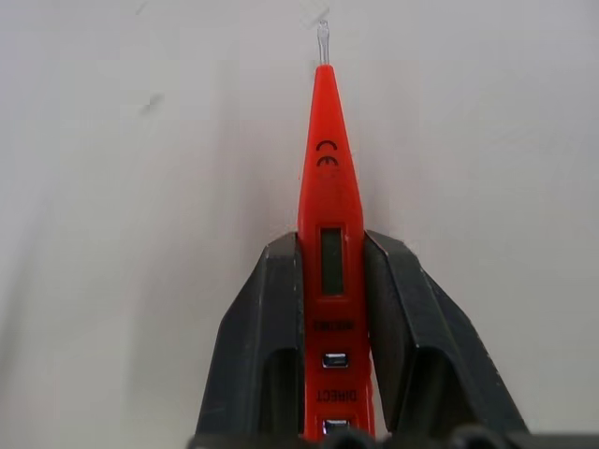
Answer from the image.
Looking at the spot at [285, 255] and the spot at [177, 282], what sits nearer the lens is the spot at [285, 255].
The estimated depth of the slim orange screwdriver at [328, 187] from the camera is 8.8 centimetres.
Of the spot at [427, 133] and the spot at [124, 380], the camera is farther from the spot at [427, 133].
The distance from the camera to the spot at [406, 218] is 10.9 centimetres.
